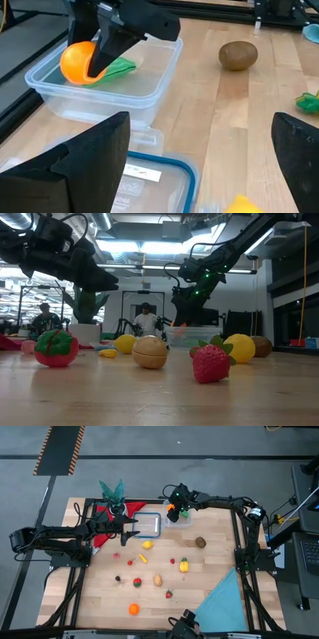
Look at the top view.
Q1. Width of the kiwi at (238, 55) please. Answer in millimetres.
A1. About 64 mm.

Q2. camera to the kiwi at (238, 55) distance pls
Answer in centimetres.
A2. It's about 43.3 cm away.

